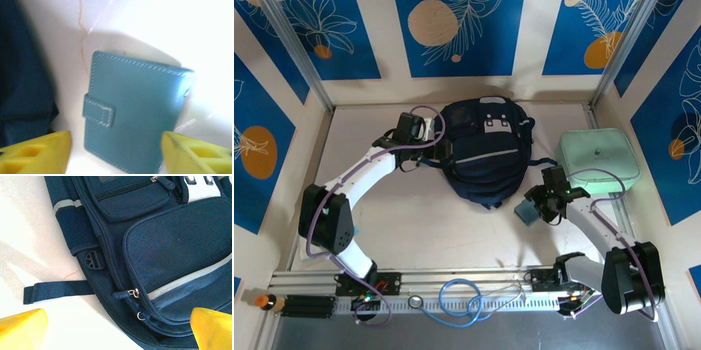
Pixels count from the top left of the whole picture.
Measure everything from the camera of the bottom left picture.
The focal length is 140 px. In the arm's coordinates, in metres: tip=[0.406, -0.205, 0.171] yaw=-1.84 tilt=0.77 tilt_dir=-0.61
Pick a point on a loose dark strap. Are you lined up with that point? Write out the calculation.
Loose dark strap: pixel (54, 291)
Where the gripper would land if it went straight down: (90, 307)
Gap right in the picture ≈ -0.056 m
Gap up in the picture ≈ 0.025 m
Picture right, in the arm's axes = (cos(yaw), sin(yaw)) = (cos(-1.84), sin(-1.84)) = (-0.266, -0.964)
Picture up, in the arm's axes = (-sin(yaw), cos(yaw)) = (0.964, -0.266)
Move = gap right · picture right + gap up · picture up = -0.056 · (-0.266, -0.964) + 0.025 · (0.964, -0.266) = (0.039, 0.047) m
Goal = tip + move = (0.406, -0.205) + (0.039, 0.047) = (0.445, -0.158) m
Distance to move = √(0.039² + 0.047²) = 0.061 m
Lined up (within 0.02 m)? 0.061 ≥ 0.02, so no
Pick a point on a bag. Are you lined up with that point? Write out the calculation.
Bag: pixel (174, 248)
Where the gripper would land if it went straight down: (90, 307)
Gap right in the picture ≈ 0.108 m
Gap up in the picture ≈ 0.083 m
Picture right, in the arm's axes = (cos(yaw), sin(yaw)) = (cos(-1.84), sin(-1.84)) = (-0.266, -0.964)
Picture up, in the arm's axes = (-sin(yaw), cos(yaw)) = (0.964, -0.266)
Move = gap right · picture right + gap up · picture up = 0.108 · (-0.266, -0.964) + 0.083 · (0.964, -0.266) = (0.051, -0.126) m
Goal = tip + move = (0.406, -0.205) + (0.051, -0.126) = (0.457, -0.331) m
Distance to move = √(0.051² + (-0.126)²) = 0.136 m
Lined up (within 0.02 m)? 0.136 ≥ 0.02, so no
